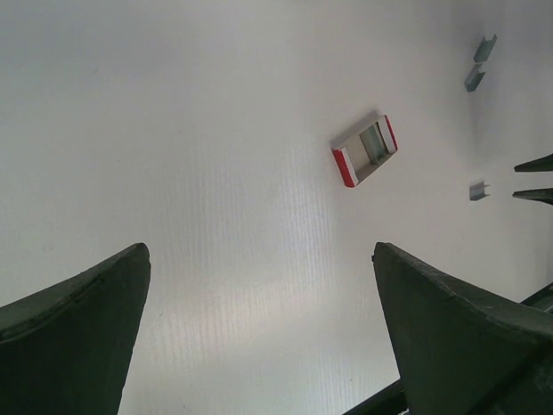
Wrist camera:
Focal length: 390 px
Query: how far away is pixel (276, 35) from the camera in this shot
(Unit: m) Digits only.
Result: 0.288
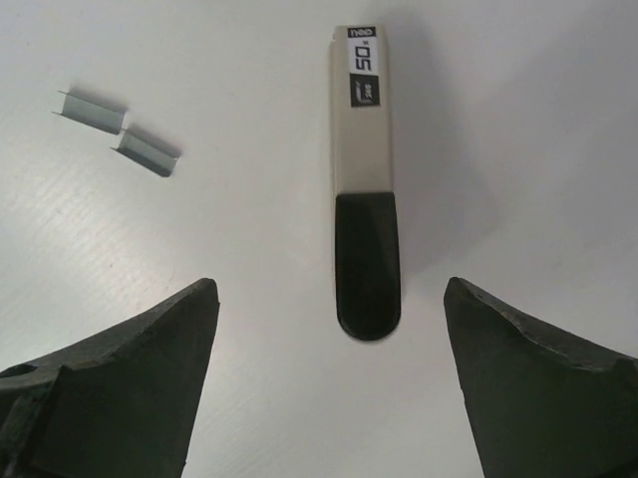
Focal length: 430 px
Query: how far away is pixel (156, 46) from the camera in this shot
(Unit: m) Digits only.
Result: 0.238
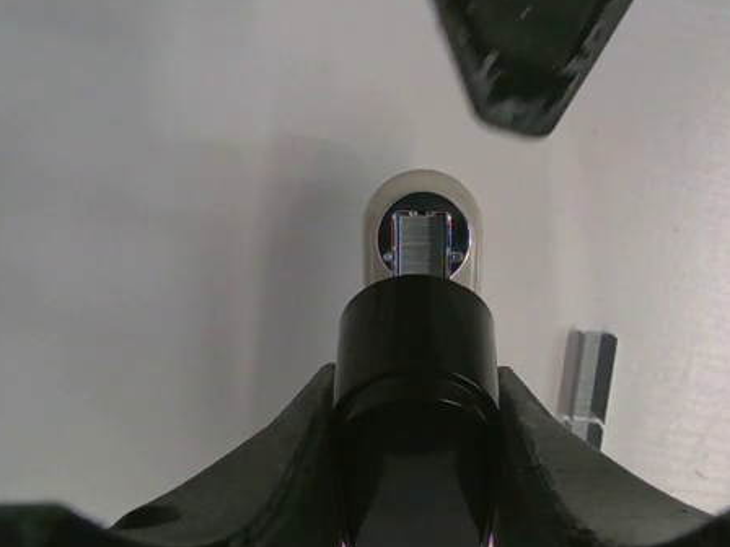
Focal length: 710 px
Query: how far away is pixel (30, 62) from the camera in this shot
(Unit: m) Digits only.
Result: 0.262
